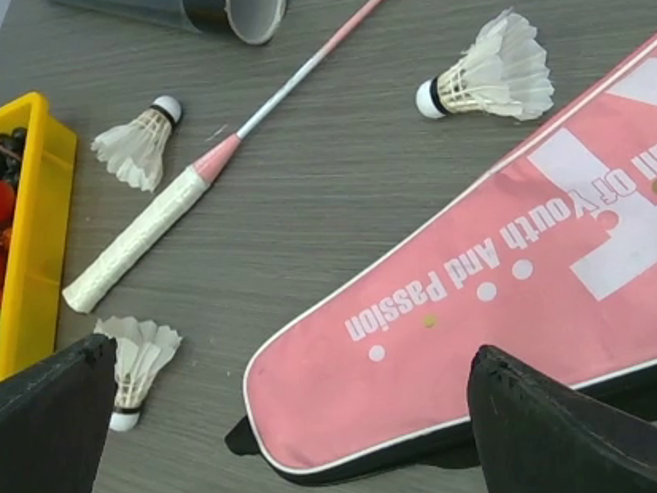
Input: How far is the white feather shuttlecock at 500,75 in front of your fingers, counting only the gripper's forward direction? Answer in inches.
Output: That'd be 9.7 in.
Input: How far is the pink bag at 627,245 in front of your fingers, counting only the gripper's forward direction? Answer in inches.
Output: That'd be 5.9 in.
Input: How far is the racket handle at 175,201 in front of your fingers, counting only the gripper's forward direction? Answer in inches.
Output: That'd be 11.8 in.
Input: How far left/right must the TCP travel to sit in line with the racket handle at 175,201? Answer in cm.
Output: Something like 10.1 cm left.
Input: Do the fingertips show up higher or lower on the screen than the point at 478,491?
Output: In the photo, the fingertips appear higher than the point at 478,491.
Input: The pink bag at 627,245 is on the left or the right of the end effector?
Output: Looks like right.
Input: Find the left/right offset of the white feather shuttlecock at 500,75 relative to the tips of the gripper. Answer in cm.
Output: For the white feather shuttlecock at 500,75: 12.0 cm right.
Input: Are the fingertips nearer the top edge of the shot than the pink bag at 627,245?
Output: No.
